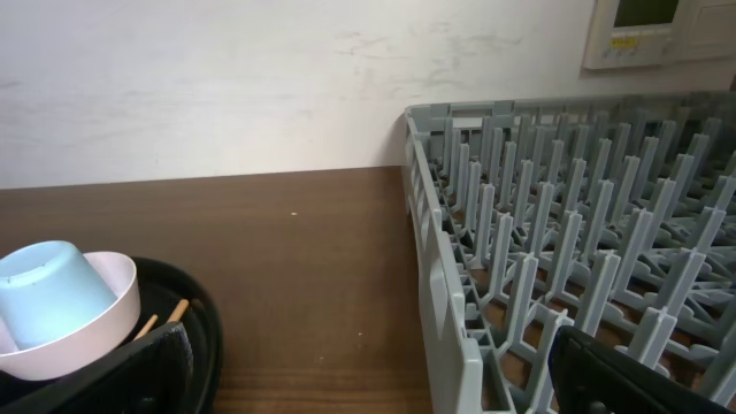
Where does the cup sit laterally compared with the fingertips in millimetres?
237 millimetres to the left
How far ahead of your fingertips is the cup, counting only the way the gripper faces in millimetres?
157 millimetres
